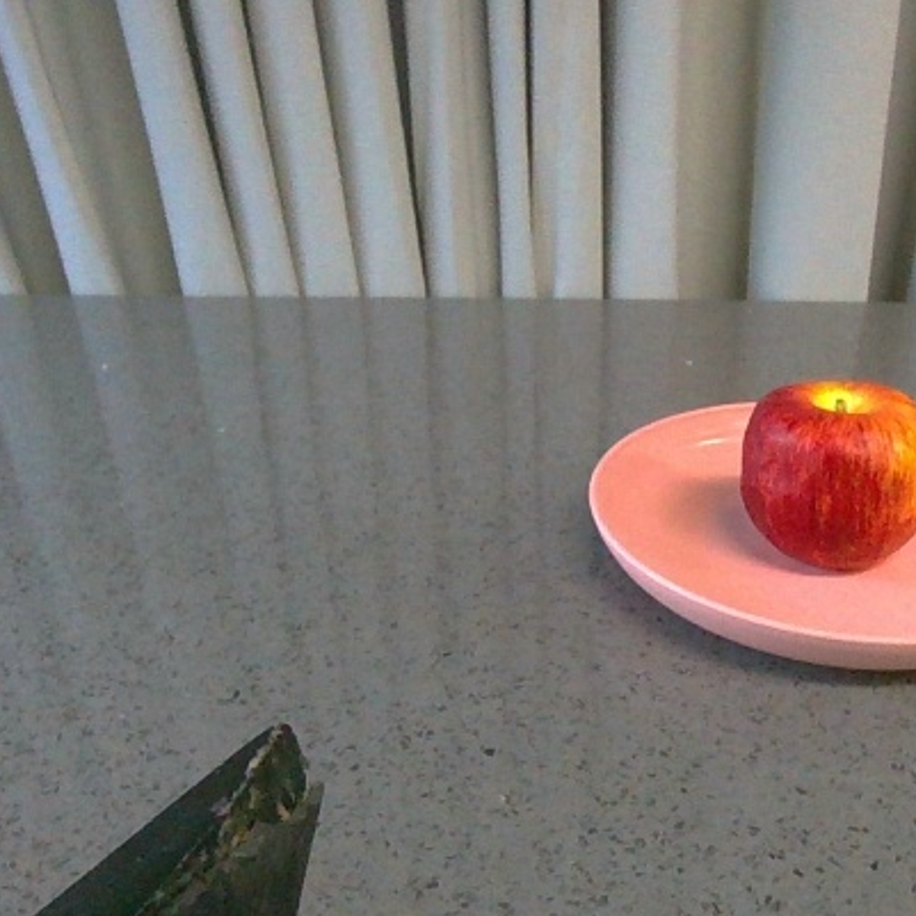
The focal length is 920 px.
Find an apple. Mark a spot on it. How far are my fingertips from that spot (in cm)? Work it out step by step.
Where the fingertips would meet: at (668, 737), depth ≈ 10.2 cm
Apple: at (834, 451), depth ≈ 31.5 cm
Forward = object depth − fingertip depth = 31.5 − 10.2 = 21.3 cm
Right of the fingertips ≈ 7.6 cm
Down from the fingertips ≈ -5.4 cm
Straight-line distance = √(forward² + right² + down²) = √(21.3² + 7.6² + (-5.4)²) = 23.3 cm
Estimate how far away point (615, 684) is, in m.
0.30
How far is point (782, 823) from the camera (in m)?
0.24
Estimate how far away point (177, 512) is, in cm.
40.2
